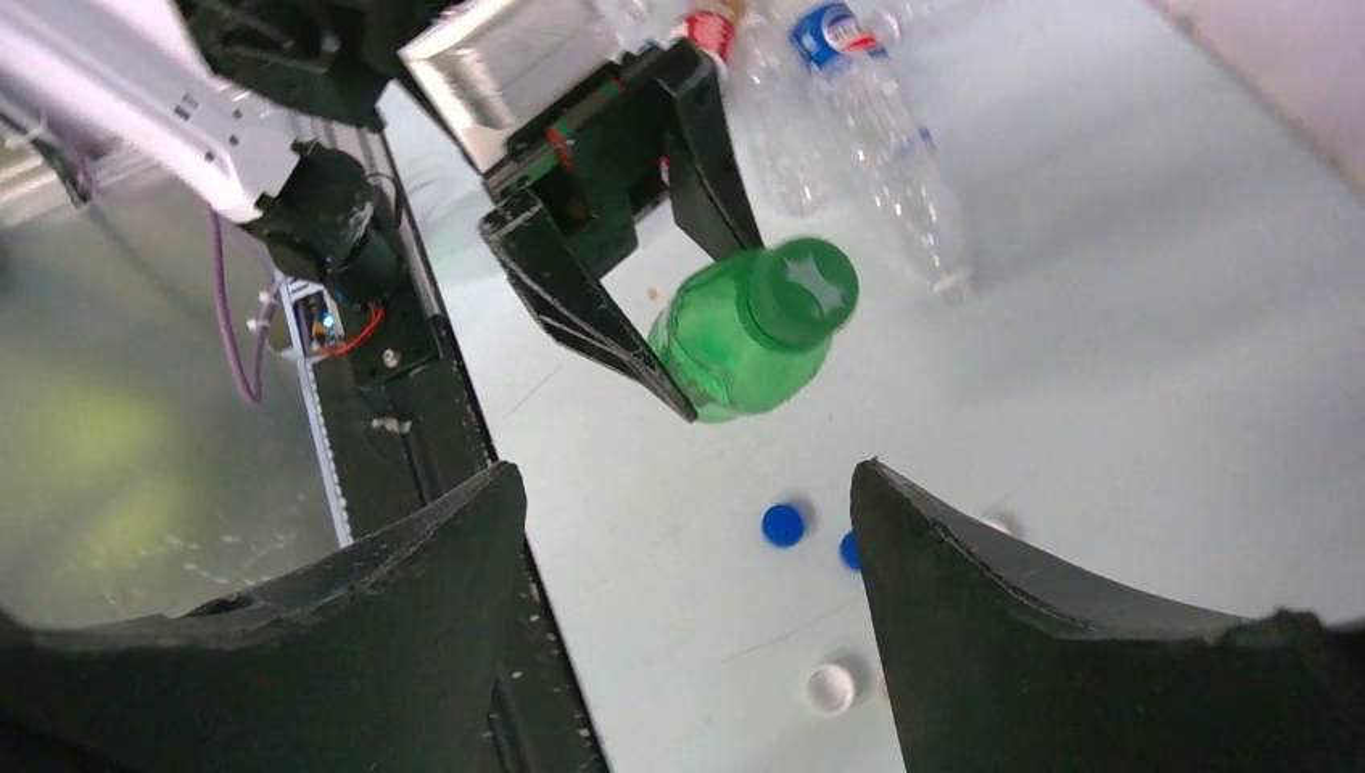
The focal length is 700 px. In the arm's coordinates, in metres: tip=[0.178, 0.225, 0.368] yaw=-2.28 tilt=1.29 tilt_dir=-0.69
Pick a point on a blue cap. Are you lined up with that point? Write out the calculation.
Blue cap: pixel (784, 524)
Spot straight below the gripper: (742, 615)
Offset right in the image ≈ 0.033 m
Offset up in the image ≈ 0.061 m
Image right, in the arm's axes = (cos(yaw), sin(yaw)) = (cos(-2.28), sin(-2.28)) = (-0.651, -0.759)
Image up, in the arm's axes = (-sin(yaw), cos(yaw)) = (0.759, -0.651)
Move = offset right · image right + offset up · image up = 0.033 · (-0.651, -0.759) + 0.061 · (0.759, -0.651) = (0.025, -0.065) m
Target = tip + move = (0.178, 0.225) + (0.025, -0.065) = (0.203, 0.160) m
Distance to move = √(0.025² + (-0.065)²) = 0.070 m
Lined up (within 0.02 m)? 0.070 ≥ 0.02, so no
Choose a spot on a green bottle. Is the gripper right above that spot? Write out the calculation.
Green bottle: pixel (746, 326)
Spot straight below the gripper: (742, 615)
Offset right in the image ≈ 0.014 m
Offset up in the image ≈ 0.058 m
Image right, in the arm's axes = (cos(yaw), sin(yaw)) = (cos(-2.28), sin(-2.28)) = (-0.651, -0.759)
Image up, in the arm's axes = (-sin(yaw), cos(yaw)) = (0.759, -0.651)
Move = offset right · image right + offset up · image up = 0.014 · (-0.651, -0.759) + 0.058 · (0.759, -0.651) = (0.035, -0.048) m
Target = tip + move = (0.178, 0.225) + (0.035, -0.048) = (0.213, 0.177) m
Distance to move = √(0.035² + (-0.048)²) = 0.059 m
Lined up (within 0.02 m)? 0.059 ≥ 0.02, so no
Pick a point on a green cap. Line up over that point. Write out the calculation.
Green cap: pixel (804, 281)
Spot straight below the gripper: (742, 615)
Offset right in the image ≈ 0.031 m
Offset up in the image ≈ 0.059 m
Image right, in the arm's axes = (cos(yaw), sin(yaw)) = (cos(-2.28), sin(-2.28)) = (-0.651, -0.759)
Image up, in the arm's axes = (-sin(yaw), cos(yaw)) = (0.759, -0.651)
Move = offset right · image right + offset up · image up = 0.031 · (-0.651, -0.759) + 0.059 · (0.759, -0.651) = (0.025, -0.062) m
Target = tip + move = (0.178, 0.225) + (0.025, -0.062) = (0.203, 0.163) m
Distance to move = √(0.025² + (-0.062)²) = 0.067 m
Already lined up (within 0.02 m)? 0.067 ≥ 0.02, so no
